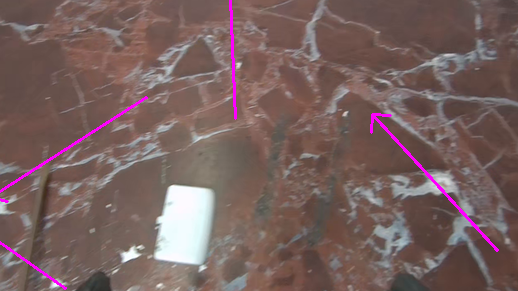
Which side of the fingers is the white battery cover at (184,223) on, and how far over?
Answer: 4.3 centimetres left.
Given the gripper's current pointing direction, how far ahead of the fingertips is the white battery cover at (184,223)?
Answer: Approximately 9.0 centimetres.
